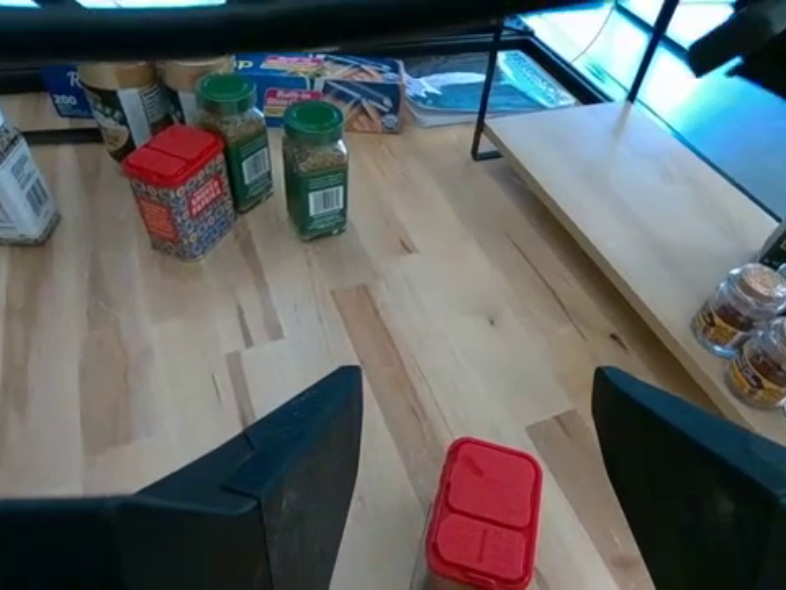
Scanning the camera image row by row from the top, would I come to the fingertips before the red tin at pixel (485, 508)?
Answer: Yes.
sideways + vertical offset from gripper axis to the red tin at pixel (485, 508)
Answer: Right 0.014 m, then down 0.119 m.
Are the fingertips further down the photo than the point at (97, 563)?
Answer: No.
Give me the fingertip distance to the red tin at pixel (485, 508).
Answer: About 0.154 m.
